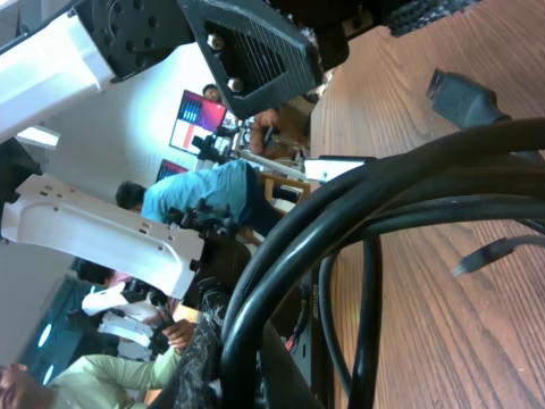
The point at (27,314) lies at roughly 3.62 metres from the camera.
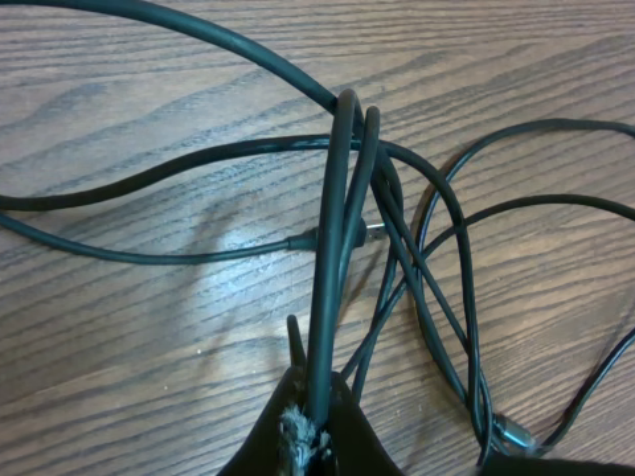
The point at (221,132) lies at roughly 0.20 metres from the camera.
